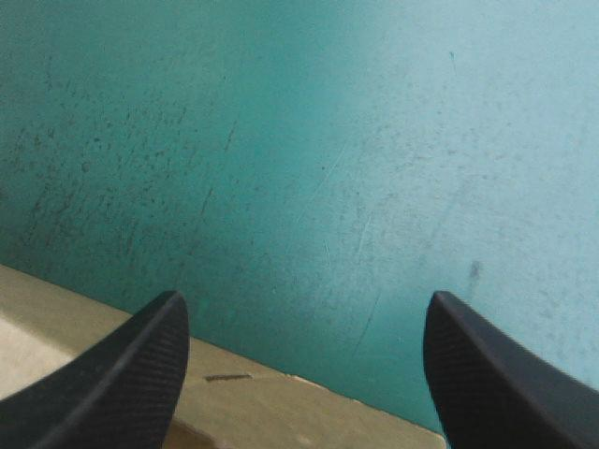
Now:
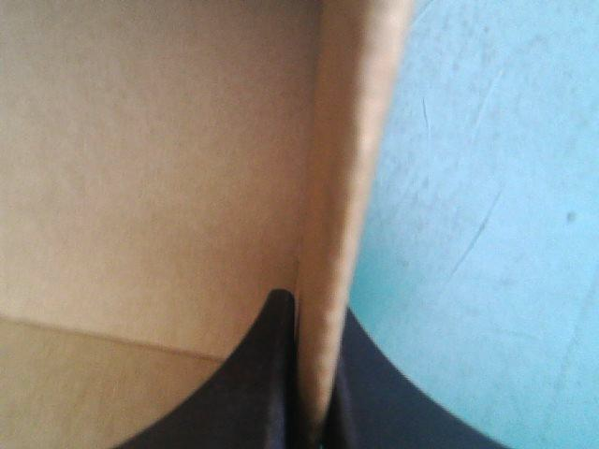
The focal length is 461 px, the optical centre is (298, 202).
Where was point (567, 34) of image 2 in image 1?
[399, 192]
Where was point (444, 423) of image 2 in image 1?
on the gripper
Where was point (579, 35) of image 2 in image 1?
[407, 192]
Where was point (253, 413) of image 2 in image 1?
on the gripper
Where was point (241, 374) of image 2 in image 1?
on the gripper
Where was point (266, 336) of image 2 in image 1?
on the gripper
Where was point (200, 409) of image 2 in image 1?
on the gripper
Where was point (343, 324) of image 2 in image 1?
on the gripper
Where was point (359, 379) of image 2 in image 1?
on the gripper
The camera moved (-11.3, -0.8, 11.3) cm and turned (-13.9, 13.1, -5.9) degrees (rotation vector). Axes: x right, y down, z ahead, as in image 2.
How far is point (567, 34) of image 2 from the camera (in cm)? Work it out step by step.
In image 1: (399, 192)
Lens distortion: small
With the camera's turn undone = (399, 192) rotated by (13.9, -13.1, 5.9) degrees = (300, 84)
Parallax in x = 300 − 567 = -267 px
Pixels from centre = 300 − 298 = 2 px
Depth = (focal length × move right − pixels from centre × move ahead) / parallax = (461 × (-11.3) − 2 × 11.3) / (-267) = (-5209.3 − 22.6) / (-267) = -5231.9 / (-267) = 19.6 cm
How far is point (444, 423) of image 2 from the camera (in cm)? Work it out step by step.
In image 1: it moves with the camera, so can't triangulate
Estimated depth ≈ 6.5 cm
